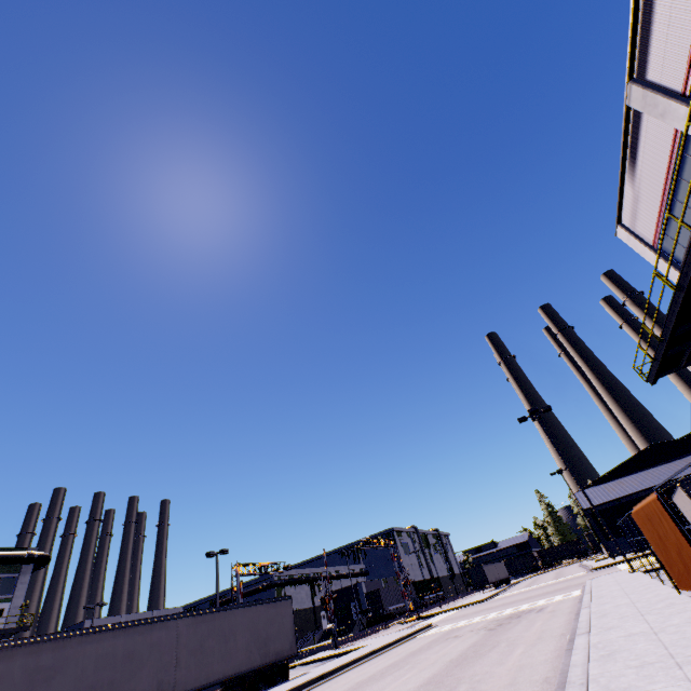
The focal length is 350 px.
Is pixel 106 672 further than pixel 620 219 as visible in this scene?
No

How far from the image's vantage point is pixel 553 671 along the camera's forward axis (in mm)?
7395

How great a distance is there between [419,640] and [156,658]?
555 inches

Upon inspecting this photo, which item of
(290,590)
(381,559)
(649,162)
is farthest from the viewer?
(381,559)

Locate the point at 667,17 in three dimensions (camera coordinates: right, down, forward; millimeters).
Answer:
(10137, -10307, 10867)

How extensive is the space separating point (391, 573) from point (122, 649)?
7586cm

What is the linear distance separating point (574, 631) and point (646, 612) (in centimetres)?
237

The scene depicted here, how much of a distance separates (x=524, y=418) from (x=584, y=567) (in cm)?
3748

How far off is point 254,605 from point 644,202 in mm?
28493

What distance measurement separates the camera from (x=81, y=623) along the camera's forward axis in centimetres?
7700

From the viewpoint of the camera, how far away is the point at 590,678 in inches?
213

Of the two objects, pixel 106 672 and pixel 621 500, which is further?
pixel 621 500

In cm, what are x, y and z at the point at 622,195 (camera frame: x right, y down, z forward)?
(1414, -764, 1764)

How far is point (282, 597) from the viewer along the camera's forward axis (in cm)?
2047

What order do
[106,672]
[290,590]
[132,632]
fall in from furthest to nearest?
1. [290,590]
2. [132,632]
3. [106,672]

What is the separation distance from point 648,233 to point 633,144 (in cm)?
481

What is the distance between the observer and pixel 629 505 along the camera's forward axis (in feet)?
148

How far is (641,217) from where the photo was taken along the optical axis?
1728cm

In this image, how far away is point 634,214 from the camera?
1769cm

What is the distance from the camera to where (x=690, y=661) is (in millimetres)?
4926

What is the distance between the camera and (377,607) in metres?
49.1

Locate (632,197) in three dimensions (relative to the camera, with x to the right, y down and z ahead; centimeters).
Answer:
(1420, -735, 1711)

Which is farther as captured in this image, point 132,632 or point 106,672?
point 132,632
